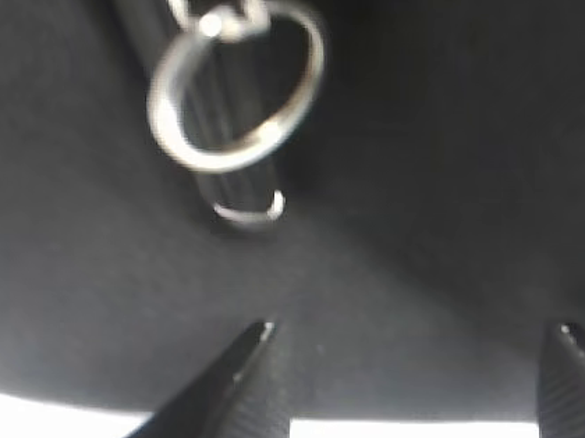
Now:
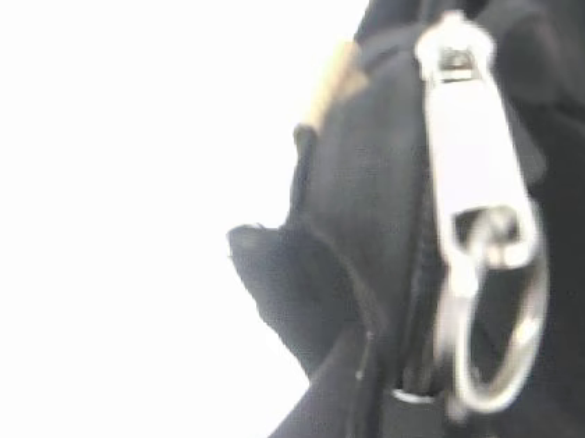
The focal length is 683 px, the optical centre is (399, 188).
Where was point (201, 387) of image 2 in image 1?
out of view
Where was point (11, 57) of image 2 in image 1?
out of view
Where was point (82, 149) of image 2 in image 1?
out of view
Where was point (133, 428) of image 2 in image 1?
out of view
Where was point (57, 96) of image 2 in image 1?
out of view
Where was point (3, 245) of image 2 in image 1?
out of view
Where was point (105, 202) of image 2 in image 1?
out of view
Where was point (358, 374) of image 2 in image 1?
on the gripper
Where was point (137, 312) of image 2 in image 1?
out of view
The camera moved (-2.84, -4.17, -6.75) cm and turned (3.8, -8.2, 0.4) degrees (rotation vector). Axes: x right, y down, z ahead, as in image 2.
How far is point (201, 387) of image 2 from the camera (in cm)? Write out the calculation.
Match in image 1: out of view, so can't triangulate
Depth by eye ≈ 27.1 cm
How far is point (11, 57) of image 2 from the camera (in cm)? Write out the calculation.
Match in image 1: out of view, so can't triangulate
Depth by eye ≈ 37.4 cm
